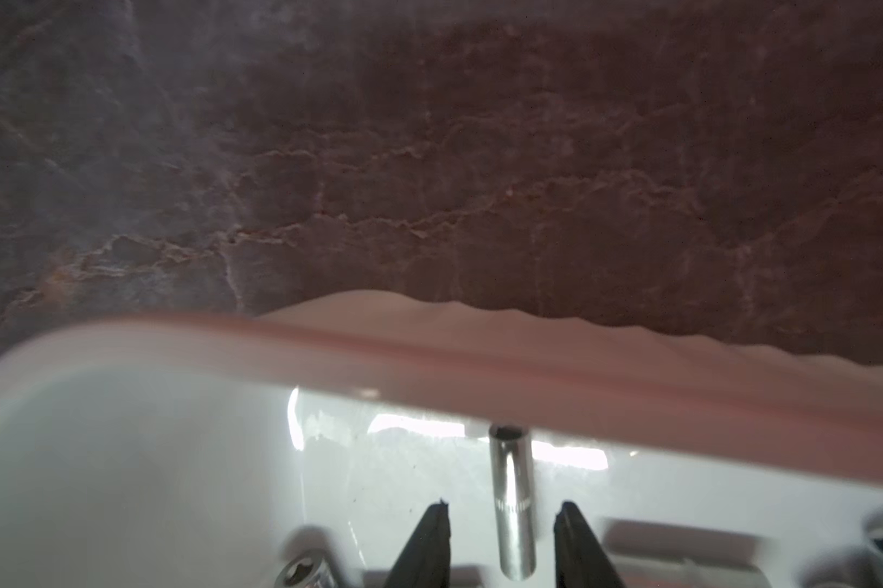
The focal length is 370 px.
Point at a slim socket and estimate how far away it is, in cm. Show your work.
Location: (513, 507)
Opposite edges: (494, 503), (535, 500)
Apparent size = √((535 − 494)² + (503 − 500)²) = 41 px
Actual size ≈ 1.2 cm
Distance = focal length × actual size ÷ apparent size = 370 × 1.2 ÷ 41 = 10.8 cm
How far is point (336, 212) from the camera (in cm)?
10.3
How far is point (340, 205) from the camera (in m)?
0.10
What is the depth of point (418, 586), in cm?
6.8
